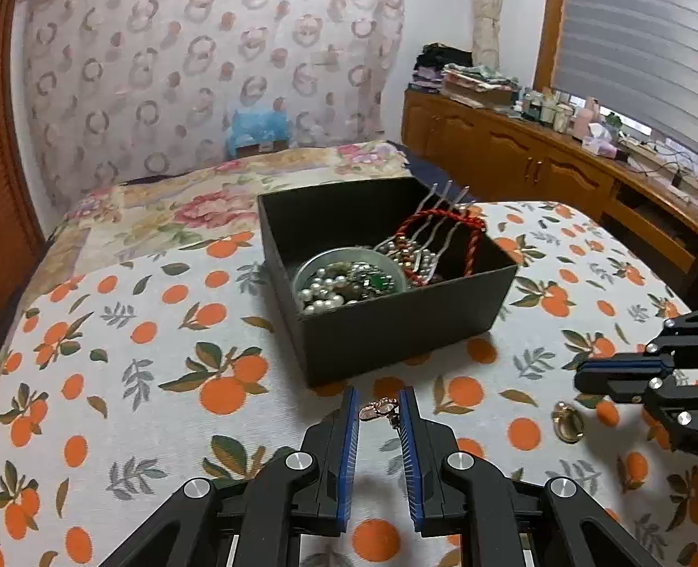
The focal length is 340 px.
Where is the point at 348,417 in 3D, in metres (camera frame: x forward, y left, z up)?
(0.099, 0.001, -0.042)

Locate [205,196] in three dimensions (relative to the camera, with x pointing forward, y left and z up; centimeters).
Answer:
(105.6, 49.6, 30.4)

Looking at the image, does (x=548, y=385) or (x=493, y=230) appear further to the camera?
(x=493, y=230)

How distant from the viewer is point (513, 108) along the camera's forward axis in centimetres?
151.5

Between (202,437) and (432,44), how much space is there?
235.0 centimetres

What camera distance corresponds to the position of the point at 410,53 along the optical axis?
185.1 centimetres

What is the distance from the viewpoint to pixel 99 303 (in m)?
0.220

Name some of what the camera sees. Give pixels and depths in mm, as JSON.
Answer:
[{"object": "small earring", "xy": [379, 409], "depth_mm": 127}]

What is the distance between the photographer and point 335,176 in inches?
46.76

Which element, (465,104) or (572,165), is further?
(465,104)

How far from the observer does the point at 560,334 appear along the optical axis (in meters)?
0.212

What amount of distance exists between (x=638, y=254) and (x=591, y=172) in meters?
0.385

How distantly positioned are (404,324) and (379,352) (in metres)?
0.022

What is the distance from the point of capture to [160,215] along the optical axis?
96.4 centimetres

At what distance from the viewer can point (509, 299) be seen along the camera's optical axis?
0.785 ft

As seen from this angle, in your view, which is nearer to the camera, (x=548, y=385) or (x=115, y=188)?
(x=548, y=385)

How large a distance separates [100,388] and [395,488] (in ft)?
0.612

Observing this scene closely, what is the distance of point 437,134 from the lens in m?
1.879
